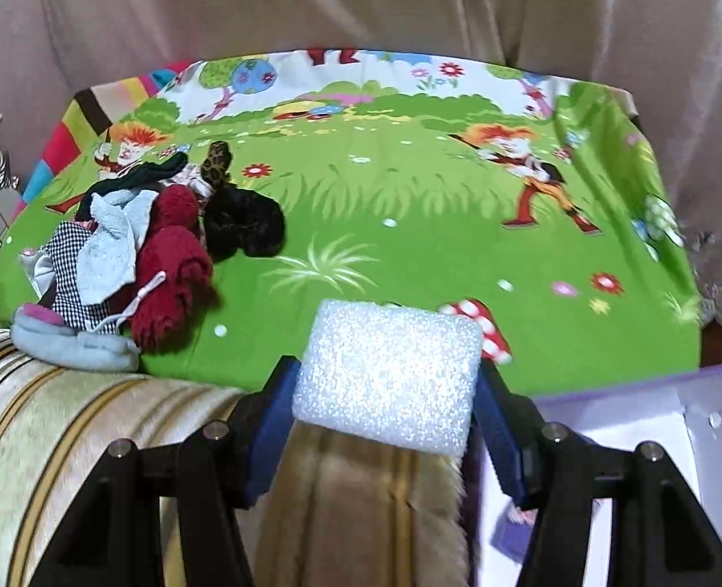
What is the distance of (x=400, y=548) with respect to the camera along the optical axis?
0.116 meters

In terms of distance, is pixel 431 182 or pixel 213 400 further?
pixel 431 182

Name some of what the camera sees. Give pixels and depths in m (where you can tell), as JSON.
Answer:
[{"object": "grey slipper", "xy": [73, 345]}, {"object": "white foam block", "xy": [387, 378], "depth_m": 0.108}, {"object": "cream striped cushion", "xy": [67, 429]}, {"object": "red knit", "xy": [170, 269], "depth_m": 0.211}]

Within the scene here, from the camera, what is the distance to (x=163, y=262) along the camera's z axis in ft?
0.705

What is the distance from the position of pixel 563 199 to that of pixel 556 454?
366mm

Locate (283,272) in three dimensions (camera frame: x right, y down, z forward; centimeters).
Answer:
(-6.5, -1.7, 28.9)

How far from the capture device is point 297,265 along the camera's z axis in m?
0.293

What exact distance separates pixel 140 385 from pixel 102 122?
51.9 cm

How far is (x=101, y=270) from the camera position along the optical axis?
223 mm

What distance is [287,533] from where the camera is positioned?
4.41 inches

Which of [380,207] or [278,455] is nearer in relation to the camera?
[278,455]

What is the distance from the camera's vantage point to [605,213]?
1.073ft

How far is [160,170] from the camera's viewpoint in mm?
257

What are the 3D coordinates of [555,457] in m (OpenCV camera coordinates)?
(0.043, 0.039, 0.065)

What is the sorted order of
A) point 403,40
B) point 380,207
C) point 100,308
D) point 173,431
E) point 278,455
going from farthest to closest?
point 403,40 → point 380,207 → point 100,308 → point 173,431 → point 278,455

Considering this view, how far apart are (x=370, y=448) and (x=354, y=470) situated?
0.61 inches

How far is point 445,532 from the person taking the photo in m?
0.134

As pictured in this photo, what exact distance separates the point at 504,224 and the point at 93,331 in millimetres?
372
